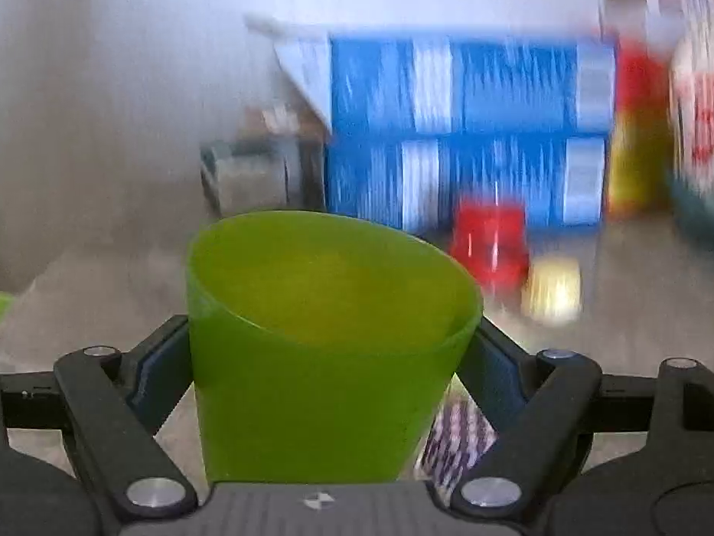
Prompt: The red cup @ <488, 230> — how wide is it in reality? Use mm. Number only.
Response: 60

Prompt: Work out which of the red cup @ <488, 230> and the green cup @ <331, 330> is closer to the camera.
Response: green cup

